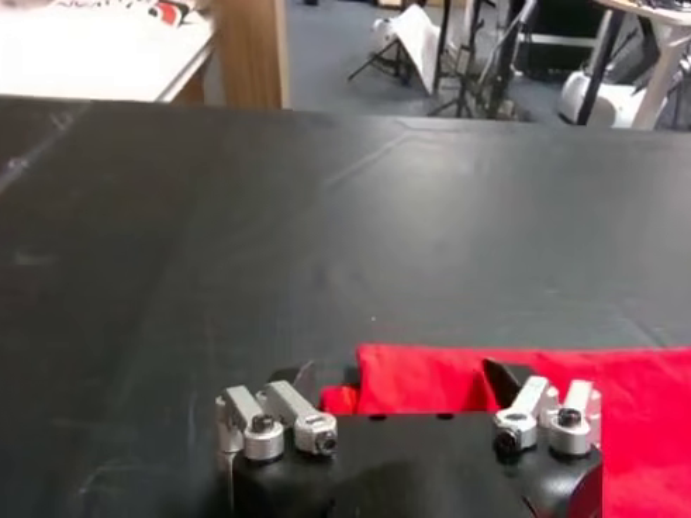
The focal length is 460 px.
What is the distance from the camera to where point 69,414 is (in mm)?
218

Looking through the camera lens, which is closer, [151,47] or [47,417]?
[47,417]

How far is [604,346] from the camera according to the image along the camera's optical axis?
259 millimetres

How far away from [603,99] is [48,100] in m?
2.768

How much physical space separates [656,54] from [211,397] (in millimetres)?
3152

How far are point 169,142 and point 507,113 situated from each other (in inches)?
103.80

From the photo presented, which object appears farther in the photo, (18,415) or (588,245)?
(588,245)

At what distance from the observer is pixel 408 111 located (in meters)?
2.802

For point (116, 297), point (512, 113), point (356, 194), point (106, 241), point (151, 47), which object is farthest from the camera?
point (512, 113)

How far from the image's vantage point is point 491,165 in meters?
0.435

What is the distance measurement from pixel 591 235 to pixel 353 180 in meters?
0.199

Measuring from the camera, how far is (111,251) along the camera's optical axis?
1.021 feet

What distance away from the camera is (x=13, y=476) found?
0.195m

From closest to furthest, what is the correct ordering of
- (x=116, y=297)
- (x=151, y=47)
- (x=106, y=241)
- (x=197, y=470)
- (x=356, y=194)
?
(x=197, y=470), (x=116, y=297), (x=106, y=241), (x=356, y=194), (x=151, y=47)

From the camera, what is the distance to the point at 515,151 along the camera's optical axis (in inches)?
18.14

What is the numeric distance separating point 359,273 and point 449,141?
0.768 feet

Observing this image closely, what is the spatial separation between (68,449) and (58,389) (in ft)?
0.115

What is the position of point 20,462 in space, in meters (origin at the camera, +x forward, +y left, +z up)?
(0.200, 0.133, -0.083)

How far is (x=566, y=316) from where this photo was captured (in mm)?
278

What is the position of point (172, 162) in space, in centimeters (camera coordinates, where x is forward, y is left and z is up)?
(40.9, 14.7, 8.3)

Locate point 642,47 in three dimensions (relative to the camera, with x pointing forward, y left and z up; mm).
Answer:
(2520, -1719, 1226)

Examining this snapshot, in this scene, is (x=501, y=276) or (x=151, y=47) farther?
(x=151, y=47)

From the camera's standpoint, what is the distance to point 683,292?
11.81 inches
